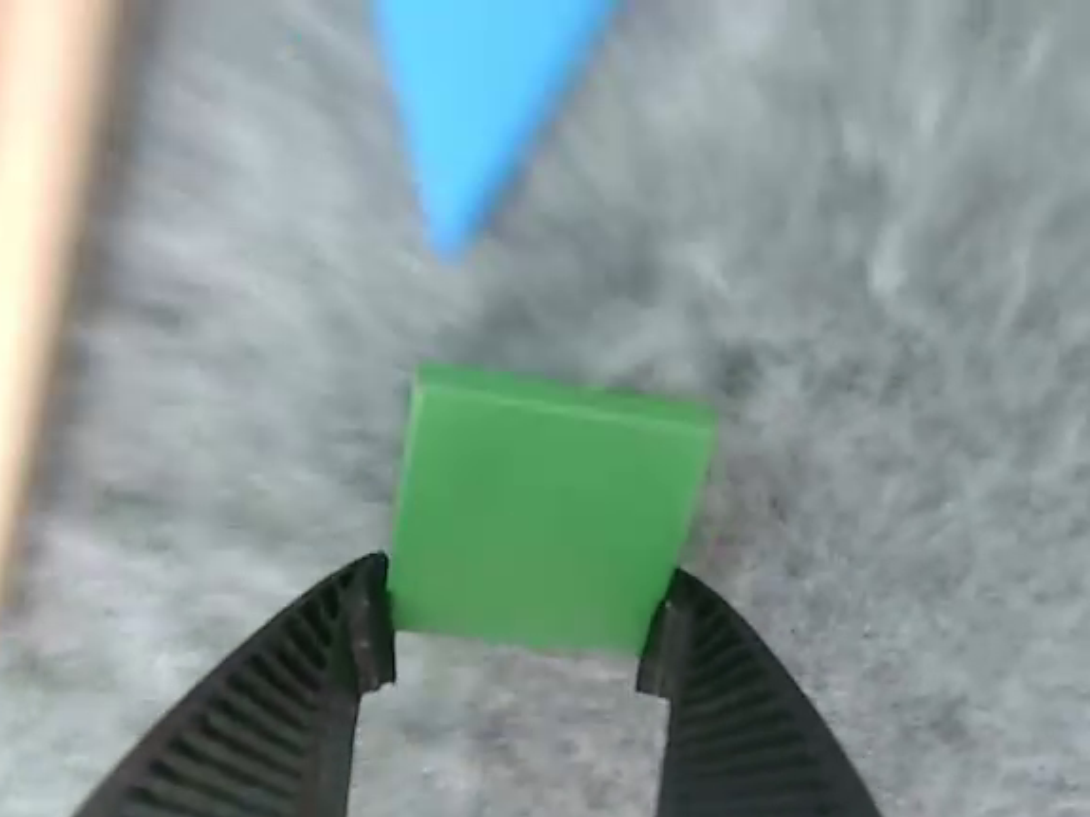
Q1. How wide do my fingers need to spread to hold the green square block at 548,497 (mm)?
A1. 38 mm

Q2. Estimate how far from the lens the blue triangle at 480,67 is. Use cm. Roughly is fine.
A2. 11 cm

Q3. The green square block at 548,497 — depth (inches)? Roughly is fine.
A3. 4 in

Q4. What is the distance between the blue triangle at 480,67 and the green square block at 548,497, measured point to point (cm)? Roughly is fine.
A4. 5 cm

